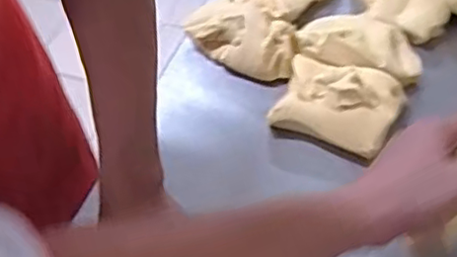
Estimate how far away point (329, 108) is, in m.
0.641
